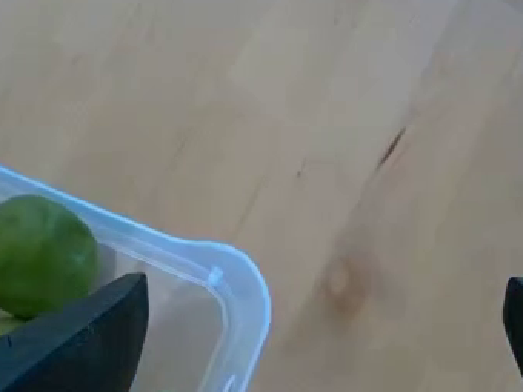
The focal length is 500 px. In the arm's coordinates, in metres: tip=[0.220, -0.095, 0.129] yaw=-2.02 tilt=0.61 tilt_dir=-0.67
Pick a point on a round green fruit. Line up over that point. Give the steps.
Round green fruit: at (33, 251)
Going straight down, the gripper lands at: (244, 318)
Error right in the picture ≈ -0.087 m
Error up in the picture ≈ 0.024 m
Picture right, in the arm's axes = (cos(yaw), sin(yaw)) = (cos(-2.02), sin(-2.02)) = (-0.434, -0.901)
Picture up, in the arm's axes = (-sin(yaw), cos(yaw)) = (0.901, -0.434)
Move = error right · picture right + error up · picture up = -0.087 · (-0.434, -0.901) + 0.024 · (0.901, -0.434) = (0.059, 0.068) m
Target = tip + move = (0.220, -0.095) + (0.059, 0.068) = (0.279, -0.027) m
Length of the move = √(0.059² + 0.068²) = 0.090 m
Lined up to begin with (within 0.02 m)? 0.090 ≥ 0.02, so no
